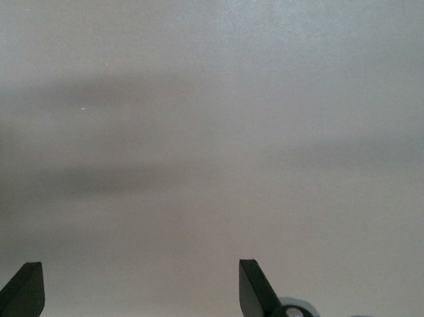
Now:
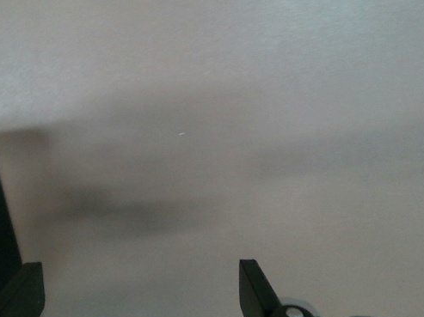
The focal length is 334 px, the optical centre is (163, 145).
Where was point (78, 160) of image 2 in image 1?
out of view
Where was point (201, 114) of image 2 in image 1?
[100, 95]
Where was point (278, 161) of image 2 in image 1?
[154, 139]
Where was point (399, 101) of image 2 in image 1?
[241, 107]
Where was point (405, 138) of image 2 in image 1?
[242, 134]
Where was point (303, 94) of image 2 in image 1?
[176, 91]
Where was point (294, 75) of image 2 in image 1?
[172, 76]
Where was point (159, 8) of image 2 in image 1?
[76, 6]
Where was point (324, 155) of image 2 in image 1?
[188, 138]
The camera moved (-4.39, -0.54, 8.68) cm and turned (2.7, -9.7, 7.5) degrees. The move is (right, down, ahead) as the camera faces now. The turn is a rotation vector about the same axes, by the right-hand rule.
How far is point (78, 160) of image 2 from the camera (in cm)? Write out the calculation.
Same point in image 1: out of view, so can't triangulate
Depth by eye: about 31.4 cm
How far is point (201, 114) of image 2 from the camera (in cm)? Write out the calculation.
Same point in image 1: (100, 95)
Lens distortion: small
Corrected for the turn = (100, 95) rotated by (-2.7, 9.7, -7.5) degrees = (153, 117)
Parallax in x = 153 - 201 = -48 px
Pixels from centre = 153 - 163 = -10 px
Depth = (focal length * move right - pixels from centre * move ahead) / parallax = (334 * (-4.39) - (-10) * 8.68) / (-48) = (-1466.26 - (-86.8)) / (-48) = -1379.46 / (-48) = 28.7 cm
